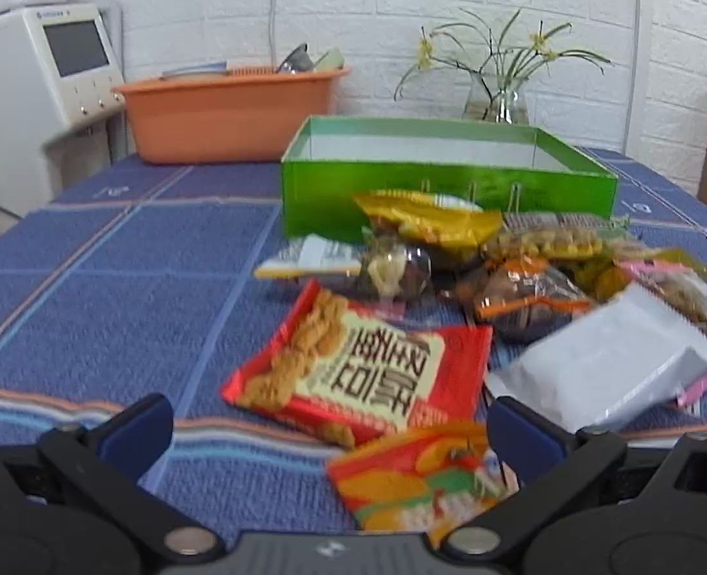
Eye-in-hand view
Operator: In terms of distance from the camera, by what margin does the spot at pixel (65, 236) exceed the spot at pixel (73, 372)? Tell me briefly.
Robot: The gap is 16.4 cm.
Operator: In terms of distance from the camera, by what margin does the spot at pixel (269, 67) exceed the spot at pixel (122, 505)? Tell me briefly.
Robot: The gap is 69.0 cm.
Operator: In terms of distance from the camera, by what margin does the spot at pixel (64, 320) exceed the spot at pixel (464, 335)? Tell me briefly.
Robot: The gap is 4.7 cm.
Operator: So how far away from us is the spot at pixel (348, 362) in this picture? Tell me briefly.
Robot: That's 22.1 cm.
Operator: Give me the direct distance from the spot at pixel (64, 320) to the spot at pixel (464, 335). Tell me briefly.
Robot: Looks like 24.9 cm.
